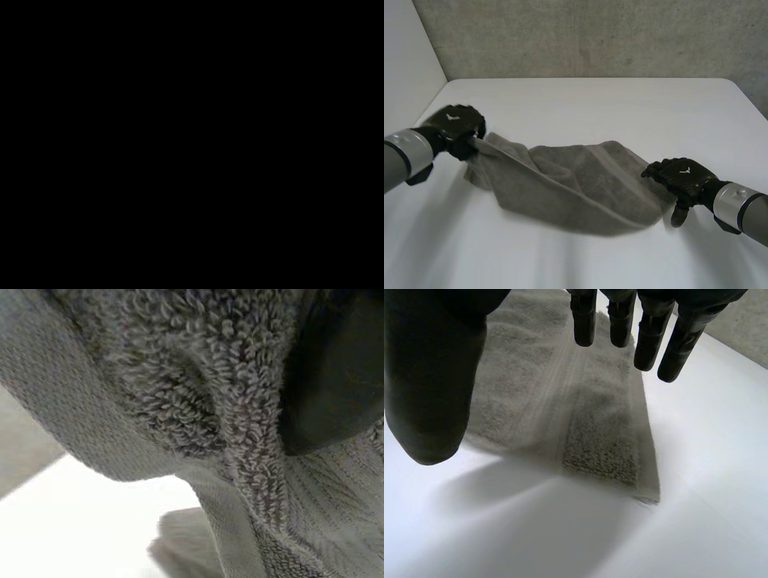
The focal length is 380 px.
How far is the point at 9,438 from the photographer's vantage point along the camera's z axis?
632 mm

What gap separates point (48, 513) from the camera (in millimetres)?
514

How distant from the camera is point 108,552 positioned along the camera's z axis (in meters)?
0.38

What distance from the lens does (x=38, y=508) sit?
54.3 cm

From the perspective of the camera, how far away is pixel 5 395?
2.024ft

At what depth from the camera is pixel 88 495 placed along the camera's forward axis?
50.2cm
